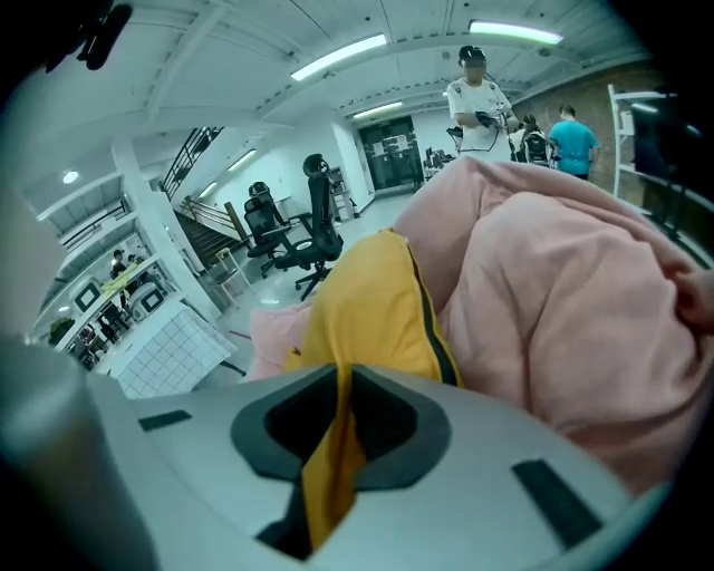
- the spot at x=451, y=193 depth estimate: 6.5 in.
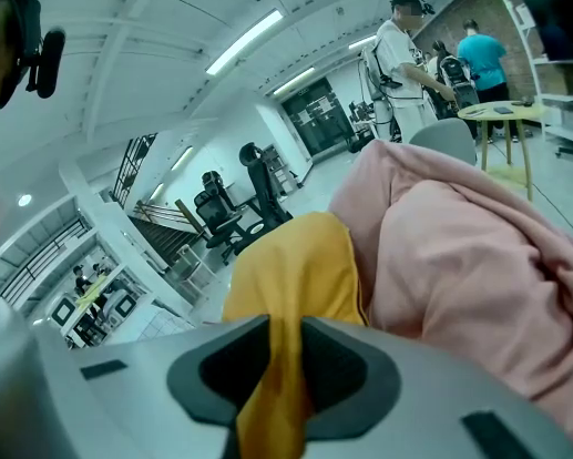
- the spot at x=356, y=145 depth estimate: 111.6 in.
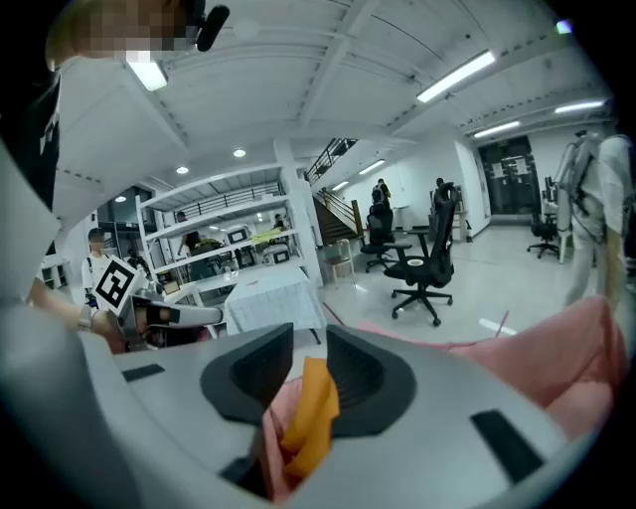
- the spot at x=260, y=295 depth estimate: 38.8 in.
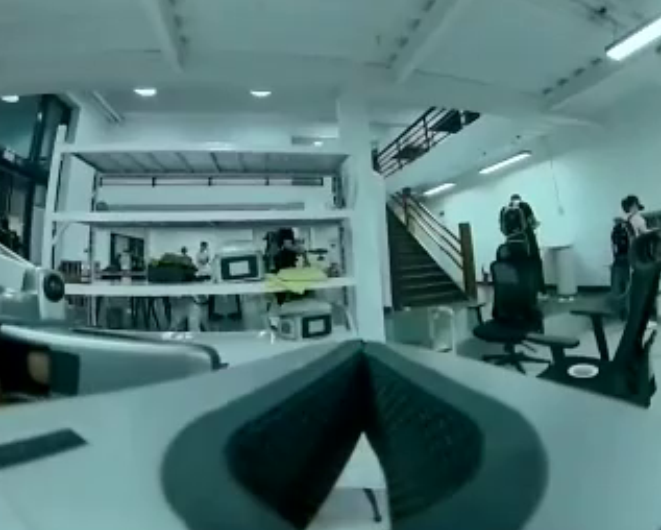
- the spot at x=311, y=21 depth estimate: 72.7 in.
